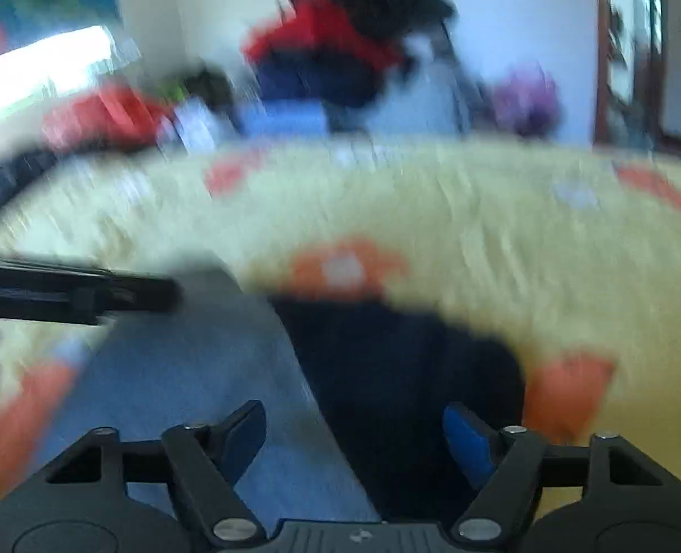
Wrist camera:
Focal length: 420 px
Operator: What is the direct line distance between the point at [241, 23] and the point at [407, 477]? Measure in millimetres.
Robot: 2889 millimetres
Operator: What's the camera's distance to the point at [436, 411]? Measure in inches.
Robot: 6.8 inches
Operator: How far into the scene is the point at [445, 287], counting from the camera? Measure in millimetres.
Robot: 302 millimetres
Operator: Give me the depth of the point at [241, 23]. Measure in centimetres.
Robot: 233.3 centimetres
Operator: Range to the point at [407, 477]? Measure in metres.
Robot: 0.146 metres
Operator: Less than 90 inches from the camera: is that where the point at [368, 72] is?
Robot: yes
